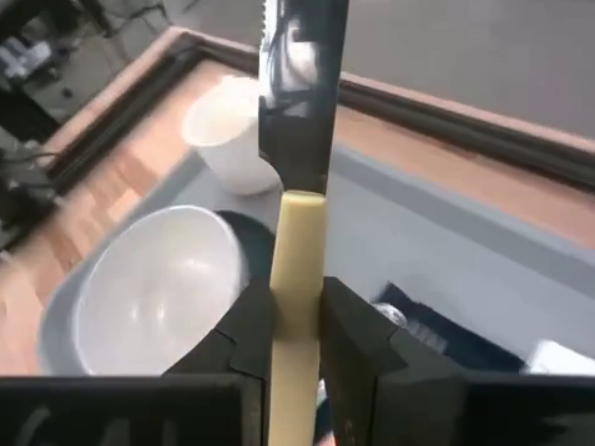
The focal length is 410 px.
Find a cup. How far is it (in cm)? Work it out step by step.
Position in the image: (220, 121)
Edges: (214, 86), (239, 193)
Span in pixels = sqrt((239 - 214)^2 + (193 - 86)^2) = 110 px
Physical span ≈ 11.0 cm
Depth = focal length * physical span / span in pixels = 410 * 11.0 / 110 = 41.0 cm
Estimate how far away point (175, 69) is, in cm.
64.3
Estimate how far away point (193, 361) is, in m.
0.06
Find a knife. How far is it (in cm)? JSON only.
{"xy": [303, 20], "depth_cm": 8.6}
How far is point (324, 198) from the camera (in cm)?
9.7
